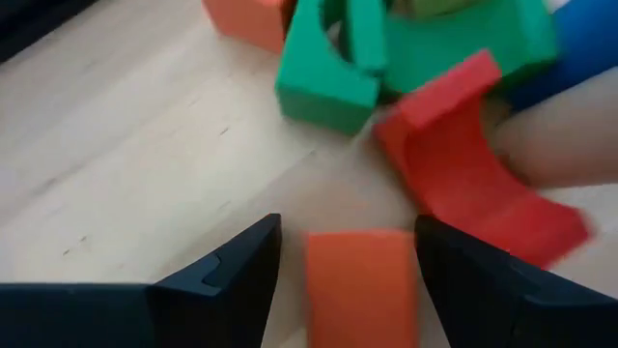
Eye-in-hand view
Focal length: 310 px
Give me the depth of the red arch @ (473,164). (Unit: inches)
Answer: I'd estimate 3.9 in.
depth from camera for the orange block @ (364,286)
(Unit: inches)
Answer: Approximately 3.3 in.
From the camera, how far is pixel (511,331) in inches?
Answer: About 2.4 in.
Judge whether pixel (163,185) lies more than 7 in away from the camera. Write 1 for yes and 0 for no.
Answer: 0
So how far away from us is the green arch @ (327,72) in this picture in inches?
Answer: Estimated at 3.5 in.
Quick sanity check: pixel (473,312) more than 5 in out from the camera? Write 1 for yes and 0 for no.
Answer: 0
